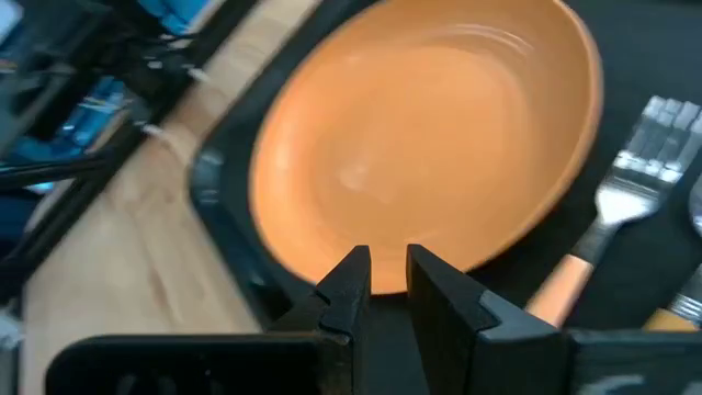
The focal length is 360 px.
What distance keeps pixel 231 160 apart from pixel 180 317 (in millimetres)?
166

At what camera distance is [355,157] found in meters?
0.289

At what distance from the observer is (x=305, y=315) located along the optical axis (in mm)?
63

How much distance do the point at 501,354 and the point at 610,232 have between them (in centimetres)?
16.8

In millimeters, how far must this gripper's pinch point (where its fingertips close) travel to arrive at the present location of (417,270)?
19

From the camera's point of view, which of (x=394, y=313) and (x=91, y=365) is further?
(x=394, y=313)

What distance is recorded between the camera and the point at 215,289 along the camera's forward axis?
0.318 metres

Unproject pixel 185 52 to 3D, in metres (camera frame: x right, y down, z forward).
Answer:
(-0.258, -0.220, 0.529)

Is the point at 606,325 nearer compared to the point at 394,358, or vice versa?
the point at 606,325

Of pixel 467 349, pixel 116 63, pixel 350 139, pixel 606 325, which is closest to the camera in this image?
pixel 467 349

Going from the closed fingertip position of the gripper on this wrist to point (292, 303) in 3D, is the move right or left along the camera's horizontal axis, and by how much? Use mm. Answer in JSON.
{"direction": "left", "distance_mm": 60}

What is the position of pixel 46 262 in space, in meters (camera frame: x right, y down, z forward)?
(-0.472, 0.097, 0.532)

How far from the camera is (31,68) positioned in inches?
29.23

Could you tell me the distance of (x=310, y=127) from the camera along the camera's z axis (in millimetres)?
324

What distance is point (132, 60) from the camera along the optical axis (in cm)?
49.0

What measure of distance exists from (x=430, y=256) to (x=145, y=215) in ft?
1.463

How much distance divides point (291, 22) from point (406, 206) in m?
0.335

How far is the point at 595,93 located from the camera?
179 mm

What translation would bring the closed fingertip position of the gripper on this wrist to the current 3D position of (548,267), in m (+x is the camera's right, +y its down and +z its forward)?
(0.091, 0.018, 0.079)

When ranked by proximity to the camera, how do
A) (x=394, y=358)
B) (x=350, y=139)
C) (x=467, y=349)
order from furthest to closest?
(x=350, y=139) > (x=394, y=358) > (x=467, y=349)

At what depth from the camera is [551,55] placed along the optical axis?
8.53 inches

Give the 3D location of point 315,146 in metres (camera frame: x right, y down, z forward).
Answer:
(-0.038, -0.046, 0.316)

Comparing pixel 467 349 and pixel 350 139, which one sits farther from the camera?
pixel 350 139

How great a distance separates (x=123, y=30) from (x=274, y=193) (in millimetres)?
374

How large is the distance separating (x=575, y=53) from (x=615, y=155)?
0.202 ft

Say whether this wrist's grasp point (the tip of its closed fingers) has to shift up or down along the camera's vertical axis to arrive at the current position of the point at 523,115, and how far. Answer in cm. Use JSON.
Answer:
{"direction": "up", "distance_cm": 7.1}

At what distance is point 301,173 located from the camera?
305mm
